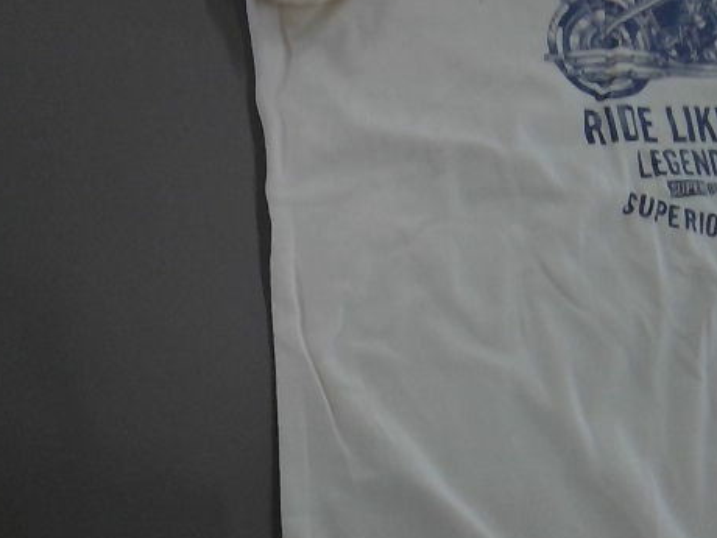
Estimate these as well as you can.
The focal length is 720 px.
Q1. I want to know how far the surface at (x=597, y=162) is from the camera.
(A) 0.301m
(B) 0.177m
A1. A

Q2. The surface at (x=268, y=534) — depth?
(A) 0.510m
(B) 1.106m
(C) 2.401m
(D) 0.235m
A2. D

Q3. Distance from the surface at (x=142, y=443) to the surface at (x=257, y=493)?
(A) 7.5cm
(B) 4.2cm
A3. B

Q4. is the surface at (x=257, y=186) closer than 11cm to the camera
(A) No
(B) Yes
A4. A

